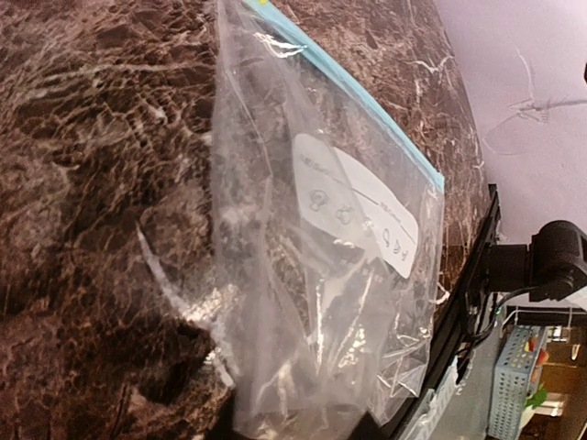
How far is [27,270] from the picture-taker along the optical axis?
68 mm

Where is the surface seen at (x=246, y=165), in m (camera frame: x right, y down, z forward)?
(-0.015, -0.022, 0.123)

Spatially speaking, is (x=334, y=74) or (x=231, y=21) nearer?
(x=231, y=21)

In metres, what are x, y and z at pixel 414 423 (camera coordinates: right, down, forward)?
(0.112, 0.177, 0.219)

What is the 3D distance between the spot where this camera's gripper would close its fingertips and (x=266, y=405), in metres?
0.041

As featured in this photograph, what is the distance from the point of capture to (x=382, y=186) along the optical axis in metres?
0.190

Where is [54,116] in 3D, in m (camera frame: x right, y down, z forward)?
(-0.070, -0.032, 0.074)

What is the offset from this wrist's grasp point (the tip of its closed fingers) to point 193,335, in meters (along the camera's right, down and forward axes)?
(-0.035, -0.014, 0.011)

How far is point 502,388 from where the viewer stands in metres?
0.473

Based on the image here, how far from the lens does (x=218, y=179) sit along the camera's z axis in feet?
0.374

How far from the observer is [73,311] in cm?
7.6

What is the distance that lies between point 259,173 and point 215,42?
59 millimetres

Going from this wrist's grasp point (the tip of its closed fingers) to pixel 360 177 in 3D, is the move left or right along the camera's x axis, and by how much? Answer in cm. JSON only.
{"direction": "right", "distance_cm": 4.0}

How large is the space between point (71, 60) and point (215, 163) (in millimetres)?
65

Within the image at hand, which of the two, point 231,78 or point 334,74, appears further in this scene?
point 334,74

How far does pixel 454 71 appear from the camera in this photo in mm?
365

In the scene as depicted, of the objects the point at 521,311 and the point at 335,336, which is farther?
the point at 521,311

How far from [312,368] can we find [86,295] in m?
0.107

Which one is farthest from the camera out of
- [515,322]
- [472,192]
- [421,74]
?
[515,322]

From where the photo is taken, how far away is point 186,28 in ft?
0.345

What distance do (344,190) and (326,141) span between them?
2.7 centimetres

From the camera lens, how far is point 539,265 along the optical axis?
0.887 ft

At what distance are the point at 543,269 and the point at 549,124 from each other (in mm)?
288

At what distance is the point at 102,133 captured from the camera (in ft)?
0.279

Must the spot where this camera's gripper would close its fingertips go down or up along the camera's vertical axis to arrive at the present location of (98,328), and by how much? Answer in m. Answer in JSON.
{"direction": "up", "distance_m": 0.021}

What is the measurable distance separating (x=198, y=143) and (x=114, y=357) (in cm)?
7.9

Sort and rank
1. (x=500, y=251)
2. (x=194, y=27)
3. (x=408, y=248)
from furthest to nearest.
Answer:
(x=500, y=251)
(x=408, y=248)
(x=194, y=27)
